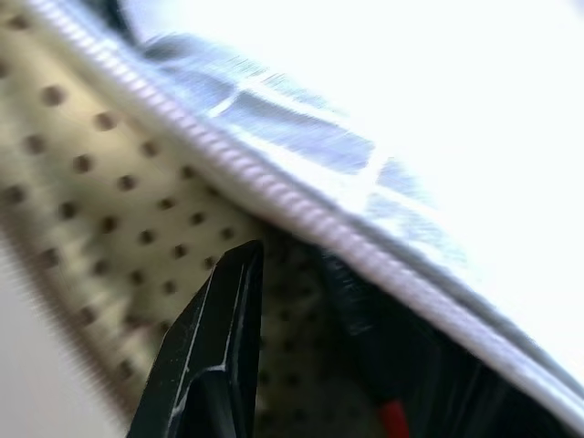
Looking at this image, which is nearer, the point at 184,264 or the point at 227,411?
the point at 227,411

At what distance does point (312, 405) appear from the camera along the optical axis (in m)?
0.091

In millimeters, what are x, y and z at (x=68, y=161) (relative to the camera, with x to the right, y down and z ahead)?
(-48, -12, 79)

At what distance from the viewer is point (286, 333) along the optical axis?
94mm

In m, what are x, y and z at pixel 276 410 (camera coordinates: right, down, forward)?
(-0.003, 0.048, 0.090)

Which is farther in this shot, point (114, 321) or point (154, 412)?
point (114, 321)

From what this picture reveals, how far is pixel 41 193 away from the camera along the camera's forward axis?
0.078m

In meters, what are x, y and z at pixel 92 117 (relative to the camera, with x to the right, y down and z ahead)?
(-0.043, -0.022, 0.079)

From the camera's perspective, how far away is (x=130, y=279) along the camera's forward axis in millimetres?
84

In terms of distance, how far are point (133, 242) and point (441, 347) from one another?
0.225 ft

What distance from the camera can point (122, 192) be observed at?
0.275 feet

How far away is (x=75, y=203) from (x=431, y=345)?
78mm

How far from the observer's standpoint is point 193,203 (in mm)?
90

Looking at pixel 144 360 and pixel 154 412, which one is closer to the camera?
pixel 154 412

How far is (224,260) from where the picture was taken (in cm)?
7.9

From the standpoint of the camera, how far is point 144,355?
0.262ft

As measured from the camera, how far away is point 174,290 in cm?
8.7

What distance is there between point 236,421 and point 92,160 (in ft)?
0.203

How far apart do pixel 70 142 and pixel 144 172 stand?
1.6 centimetres

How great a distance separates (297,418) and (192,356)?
43 mm

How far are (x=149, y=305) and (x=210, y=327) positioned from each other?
2.6 centimetres
